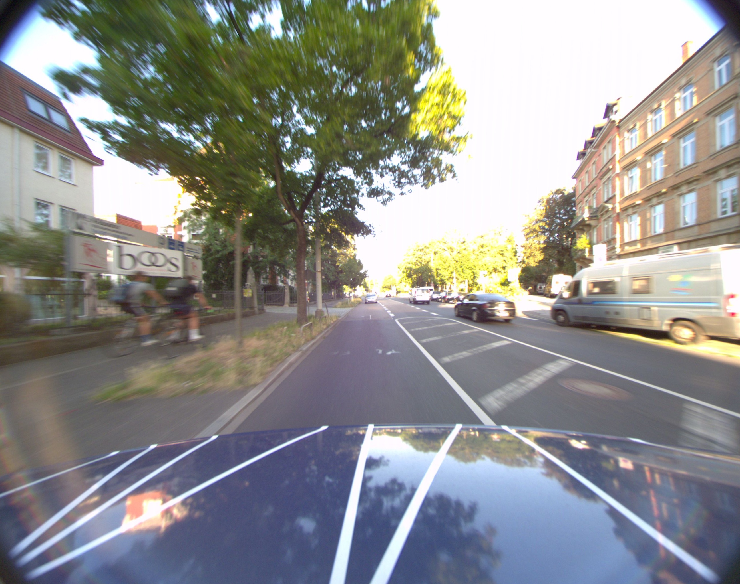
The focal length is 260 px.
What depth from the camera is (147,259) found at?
8.98m

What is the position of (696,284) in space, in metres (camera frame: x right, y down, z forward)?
(8.34, -0.26, 6.66)

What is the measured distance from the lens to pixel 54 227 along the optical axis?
47.6ft

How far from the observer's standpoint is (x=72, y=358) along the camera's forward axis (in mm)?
5809

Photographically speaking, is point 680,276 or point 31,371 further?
point 680,276

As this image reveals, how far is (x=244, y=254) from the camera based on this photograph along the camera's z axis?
26554 millimetres

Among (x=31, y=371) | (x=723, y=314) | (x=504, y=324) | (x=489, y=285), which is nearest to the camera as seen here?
(x=31, y=371)

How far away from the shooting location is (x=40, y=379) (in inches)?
179

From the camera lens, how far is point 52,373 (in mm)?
4873

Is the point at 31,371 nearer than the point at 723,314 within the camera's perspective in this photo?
Yes

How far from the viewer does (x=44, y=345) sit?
627 centimetres

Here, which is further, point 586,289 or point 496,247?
point 496,247

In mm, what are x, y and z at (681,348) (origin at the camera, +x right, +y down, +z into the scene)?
(8332, 1445, 6989)

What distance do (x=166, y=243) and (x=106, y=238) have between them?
2.40m

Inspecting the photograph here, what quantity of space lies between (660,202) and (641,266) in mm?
18221

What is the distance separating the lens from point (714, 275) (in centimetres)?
632

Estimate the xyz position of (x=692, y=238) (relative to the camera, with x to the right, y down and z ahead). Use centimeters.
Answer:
(2048, -361, 1657)

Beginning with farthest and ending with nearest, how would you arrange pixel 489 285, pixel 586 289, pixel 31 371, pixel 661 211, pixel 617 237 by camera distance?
pixel 489 285, pixel 617 237, pixel 661 211, pixel 586 289, pixel 31 371

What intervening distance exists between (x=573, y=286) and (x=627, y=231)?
19.0 m

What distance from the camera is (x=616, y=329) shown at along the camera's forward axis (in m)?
9.76

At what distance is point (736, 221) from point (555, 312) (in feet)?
43.5

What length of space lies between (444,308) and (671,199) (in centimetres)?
1715

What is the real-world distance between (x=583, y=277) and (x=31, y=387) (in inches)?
585
